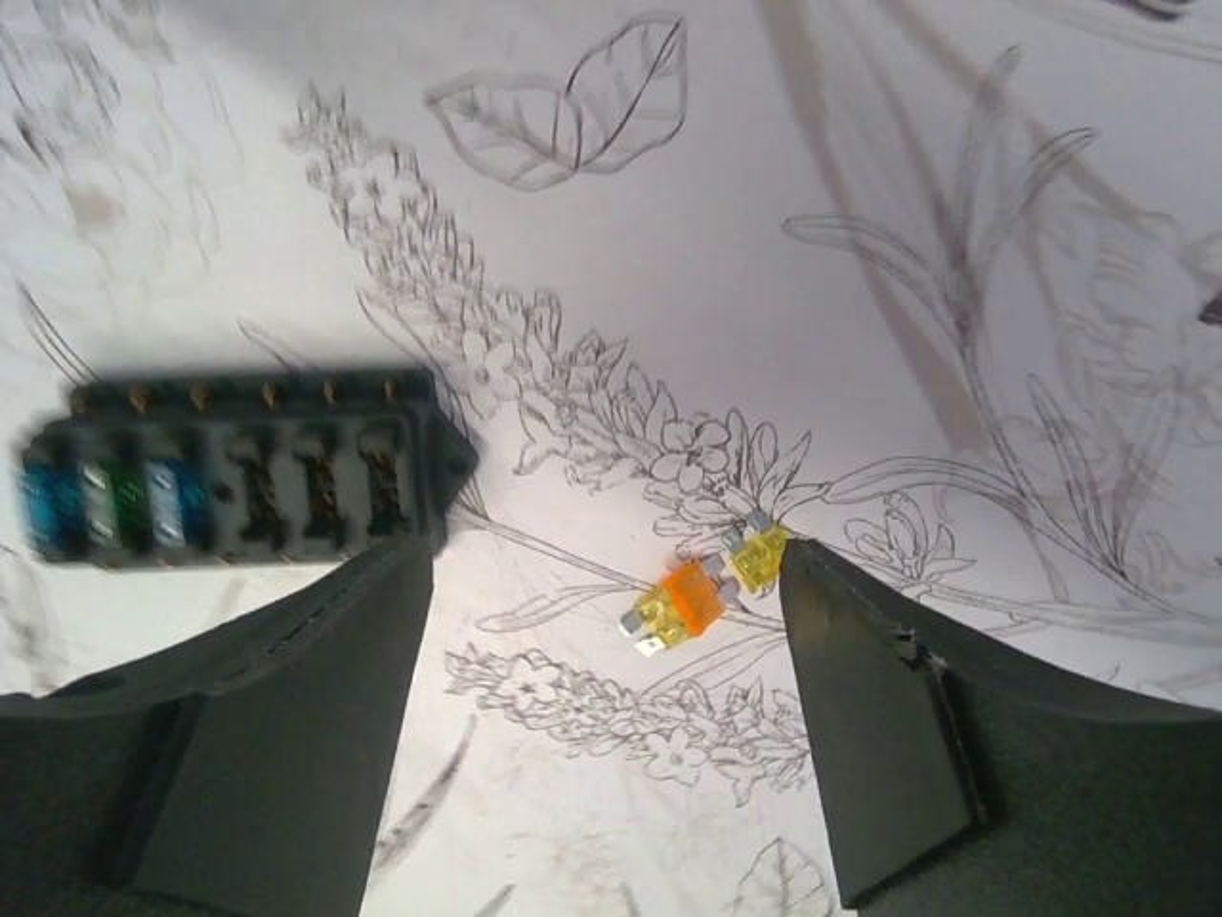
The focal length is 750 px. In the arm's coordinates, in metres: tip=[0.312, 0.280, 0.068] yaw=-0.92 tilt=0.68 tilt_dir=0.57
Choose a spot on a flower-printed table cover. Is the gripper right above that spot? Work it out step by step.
Flower-printed table cover: at (850, 268)
Where the gripper would land: (583, 482)
Error right in the image ~ 0.073 m
Error up in the image ~ 0.058 m
Image right, in the arm's axes = (cos(yaw), sin(yaw)) = (cos(-0.92), sin(-0.92)) = (0.606, -0.796)
Image up, in the arm's axes = (-sin(yaw), cos(yaw)) = (0.796, 0.606)
Move = error right * image right + error up * image up = 0.073 * (0.606, -0.796) + 0.058 * (0.796, 0.606) = (0.090, -0.023) m
Goal = tip + move = (0.312, 0.280) + (0.090, -0.023) = (0.402, 0.257) m
Length of the move = sqrt(0.090**2 + (-0.023)**2) = 0.093 m
Lined up (within 0.02 m)? 0.093 >= 0.02, so no
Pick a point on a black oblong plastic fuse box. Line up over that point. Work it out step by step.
Black oblong plastic fuse box: at (235, 467)
Where the gripper would land: (583, 482)
Error right in the image ~ -0.084 m
Error up in the image ~ 0.011 m
Image right, in the arm's axes = (cos(yaw), sin(yaw)) = (cos(-0.92), sin(-0.92)) = (0.606, -0.796)
Image up, in the arm's axes = (-sin(yaw), cos(yaw)) = (0.796, 0.606)
Move = error right * image right + error up * image up = -0.084 * (0.606, -0.796) + 0.011 * (0.796, 0.606) = (-0.042, 0.074) m
Goal = tip + move = (0.312, 0.280) + (-0.042, 0.074) = (0.270, 0.354) m
Length of the move = sqrt((-0.042)**2 + 0.074**2) = 0.085 m
Lined up before moving (within 0.02 m)? 0.085 >= 0.02, so no
